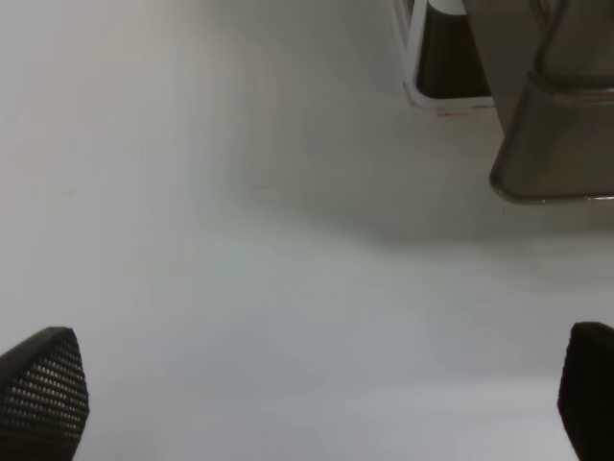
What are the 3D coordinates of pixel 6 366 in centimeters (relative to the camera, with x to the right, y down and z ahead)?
(-5.1, 2.3, 9.9)

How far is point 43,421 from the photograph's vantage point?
10.5cm

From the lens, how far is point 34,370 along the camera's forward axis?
0.333 feet

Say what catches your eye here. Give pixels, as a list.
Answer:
- white loop handle [411,58]

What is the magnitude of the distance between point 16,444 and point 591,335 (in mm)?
103

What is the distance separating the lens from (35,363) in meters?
0.102

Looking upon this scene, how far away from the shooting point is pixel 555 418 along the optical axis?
241 millimetres

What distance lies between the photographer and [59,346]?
4.34 inches

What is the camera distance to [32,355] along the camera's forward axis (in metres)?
0.103

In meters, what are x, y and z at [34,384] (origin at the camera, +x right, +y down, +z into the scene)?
(-0.047, 0.026, 0.102)

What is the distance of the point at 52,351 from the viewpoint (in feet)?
0.352

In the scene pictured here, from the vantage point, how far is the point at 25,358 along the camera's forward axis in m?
0.102
